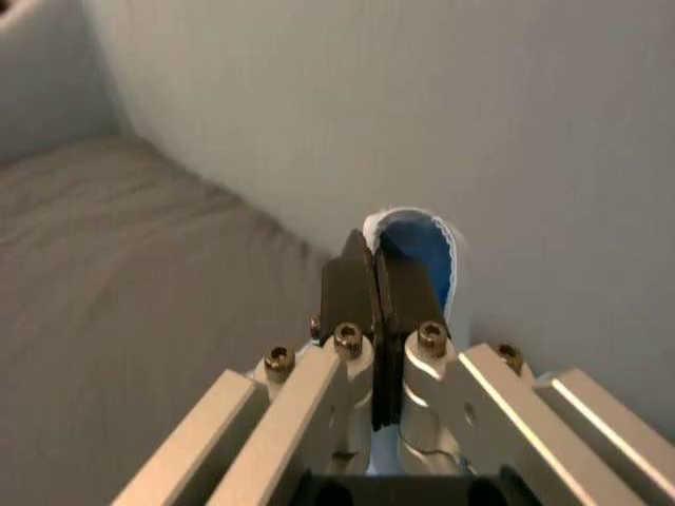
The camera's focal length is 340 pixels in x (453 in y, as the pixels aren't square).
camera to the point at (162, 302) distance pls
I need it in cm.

Somewhere near 49.2 centimeters.

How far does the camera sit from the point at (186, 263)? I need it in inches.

Approximately 22.0 inches.

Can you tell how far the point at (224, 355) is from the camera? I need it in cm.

About 43.5 centimeters.

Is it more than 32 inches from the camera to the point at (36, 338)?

no

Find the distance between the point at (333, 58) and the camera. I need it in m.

Depth: 0.492 meters.

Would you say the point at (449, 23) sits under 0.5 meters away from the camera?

yes

